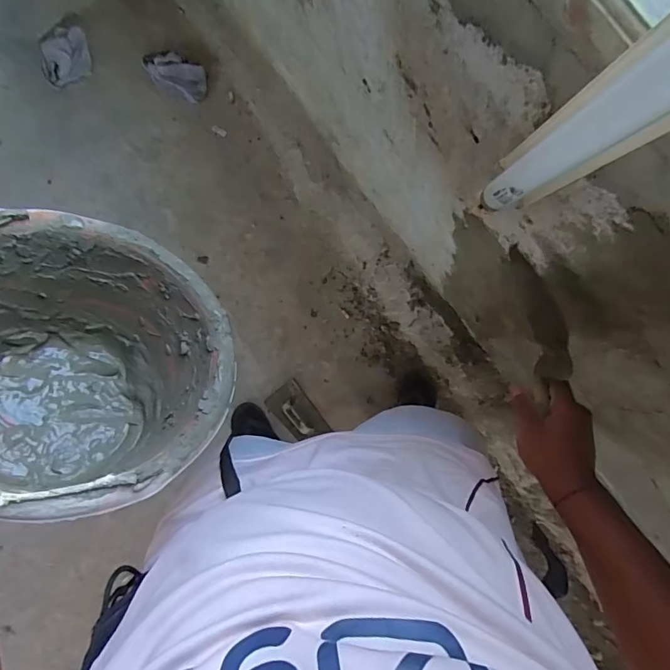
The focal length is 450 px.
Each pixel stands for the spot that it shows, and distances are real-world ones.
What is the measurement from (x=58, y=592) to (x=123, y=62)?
5.386ft

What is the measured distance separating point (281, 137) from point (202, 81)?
0.282 metres

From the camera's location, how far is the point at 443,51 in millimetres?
428

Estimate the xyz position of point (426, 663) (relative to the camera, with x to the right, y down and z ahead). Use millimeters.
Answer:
(42, 149, 204)

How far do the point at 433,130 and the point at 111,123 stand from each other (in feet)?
3.713

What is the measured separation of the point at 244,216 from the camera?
1.345 metres

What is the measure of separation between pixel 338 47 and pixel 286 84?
22.20 inches

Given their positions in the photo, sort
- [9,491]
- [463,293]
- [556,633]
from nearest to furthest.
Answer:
[556,633] → [9,491] → [463,293]

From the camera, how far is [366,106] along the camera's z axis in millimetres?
750

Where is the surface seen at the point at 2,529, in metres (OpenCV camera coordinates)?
(-1.001, 0.587, 1.360)

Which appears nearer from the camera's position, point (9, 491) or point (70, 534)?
point (9, 491)

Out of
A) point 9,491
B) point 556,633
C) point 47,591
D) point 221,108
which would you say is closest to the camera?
point 556,633

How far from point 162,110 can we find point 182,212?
29.0 centimetres

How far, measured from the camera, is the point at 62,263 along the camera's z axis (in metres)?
0.475

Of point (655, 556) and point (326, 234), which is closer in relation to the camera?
point (655, 556)

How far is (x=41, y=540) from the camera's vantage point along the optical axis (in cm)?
143.6

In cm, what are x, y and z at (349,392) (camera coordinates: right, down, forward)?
(4.4, 17.0, 133.5)

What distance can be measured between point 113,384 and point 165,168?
3.163 feet

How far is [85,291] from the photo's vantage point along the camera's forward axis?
1.686ft

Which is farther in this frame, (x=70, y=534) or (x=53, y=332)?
(x=70, y=534)

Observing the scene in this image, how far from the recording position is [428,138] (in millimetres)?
602

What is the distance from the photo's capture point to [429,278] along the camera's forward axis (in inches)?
47.18

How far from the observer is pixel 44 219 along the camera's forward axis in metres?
0.435
